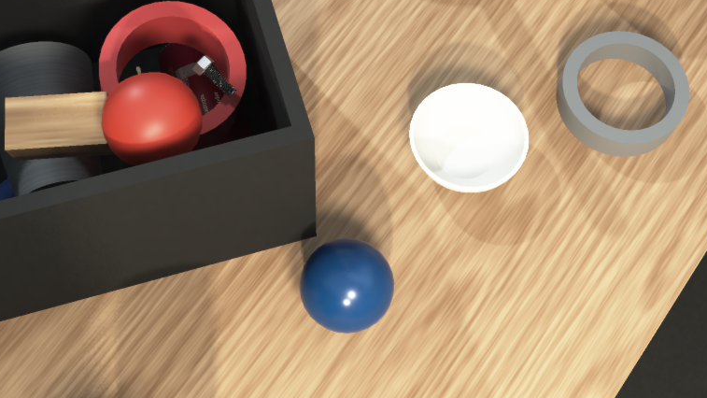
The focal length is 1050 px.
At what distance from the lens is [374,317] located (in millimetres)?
721

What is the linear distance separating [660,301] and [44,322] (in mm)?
449

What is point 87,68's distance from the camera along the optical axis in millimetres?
774

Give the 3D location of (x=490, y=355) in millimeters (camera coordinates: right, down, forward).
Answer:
(99, 112, 757)

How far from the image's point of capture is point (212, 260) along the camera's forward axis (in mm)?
770

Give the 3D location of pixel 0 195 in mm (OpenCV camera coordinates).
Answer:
(-259, -2, 771)

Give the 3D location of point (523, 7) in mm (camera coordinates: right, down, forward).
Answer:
(140, -158, 869)

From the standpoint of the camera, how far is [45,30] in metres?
0.78

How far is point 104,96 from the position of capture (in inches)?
26.47

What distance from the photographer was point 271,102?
0.73m

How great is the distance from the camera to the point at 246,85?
2.728 ft

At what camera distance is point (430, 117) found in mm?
810

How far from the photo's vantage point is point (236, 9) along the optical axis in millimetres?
825

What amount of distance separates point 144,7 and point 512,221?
311 millimetres
